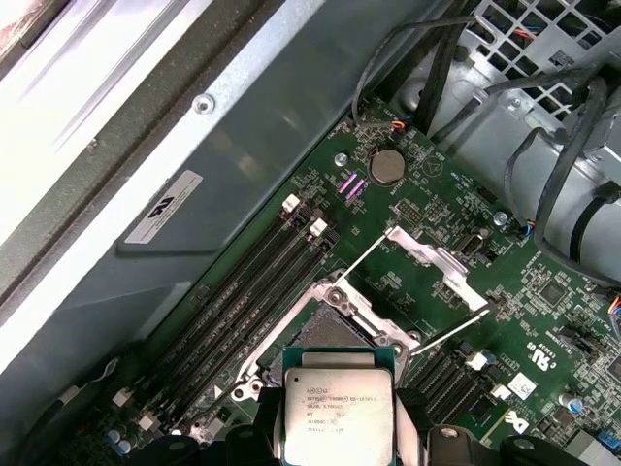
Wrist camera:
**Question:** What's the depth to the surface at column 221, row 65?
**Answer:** 8.4cm.

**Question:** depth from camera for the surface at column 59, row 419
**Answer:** 20.1cm.

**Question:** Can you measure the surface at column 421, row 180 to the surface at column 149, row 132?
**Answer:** 17.7cm.

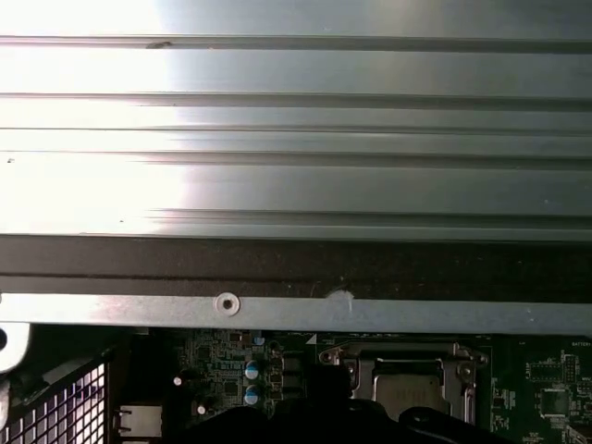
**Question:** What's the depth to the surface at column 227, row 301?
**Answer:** 7.6cm.

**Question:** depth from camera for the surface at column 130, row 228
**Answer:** 24.2cm.

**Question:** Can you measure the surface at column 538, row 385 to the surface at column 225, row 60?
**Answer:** 28.3cm.

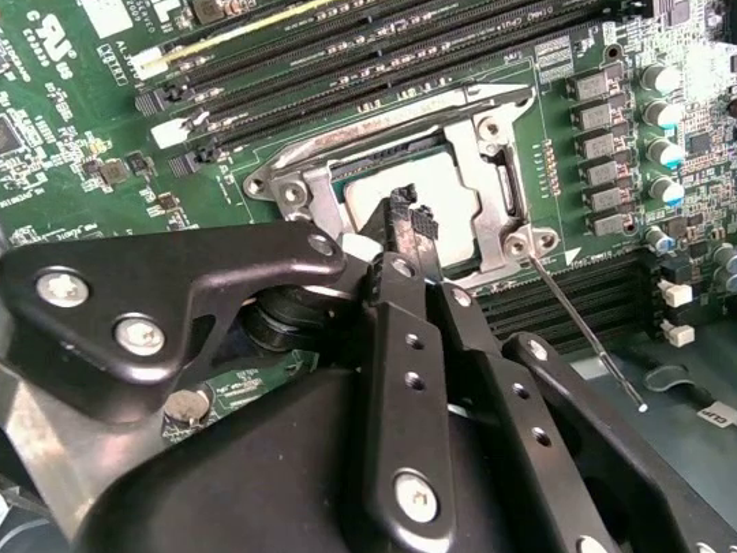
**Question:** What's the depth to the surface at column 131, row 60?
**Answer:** 16.4cm.

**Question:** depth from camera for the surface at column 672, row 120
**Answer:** 17.6cm.

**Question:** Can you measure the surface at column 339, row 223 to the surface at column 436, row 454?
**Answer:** 12.4cm.

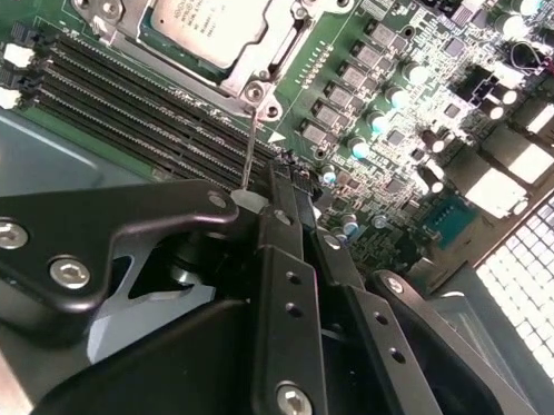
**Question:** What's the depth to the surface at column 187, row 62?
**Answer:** 19.3cm.

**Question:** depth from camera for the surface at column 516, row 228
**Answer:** 20.5cm.

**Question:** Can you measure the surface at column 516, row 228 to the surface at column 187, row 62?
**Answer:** 16.6cm.

